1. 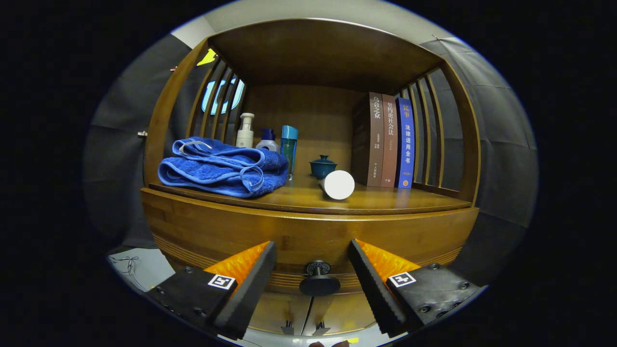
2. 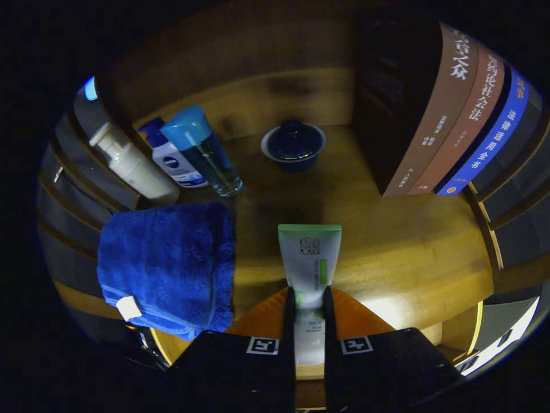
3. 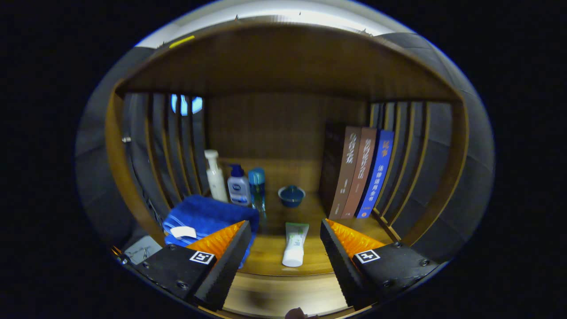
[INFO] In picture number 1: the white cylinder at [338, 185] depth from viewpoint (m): 0.189
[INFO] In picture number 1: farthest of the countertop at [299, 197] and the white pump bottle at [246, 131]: white pump bottle
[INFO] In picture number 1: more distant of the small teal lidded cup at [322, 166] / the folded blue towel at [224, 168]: small teal lidded cup
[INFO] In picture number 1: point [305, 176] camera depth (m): 0.441
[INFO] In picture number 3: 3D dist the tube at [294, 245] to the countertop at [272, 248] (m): 0.056
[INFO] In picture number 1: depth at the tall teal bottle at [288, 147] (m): 0.353
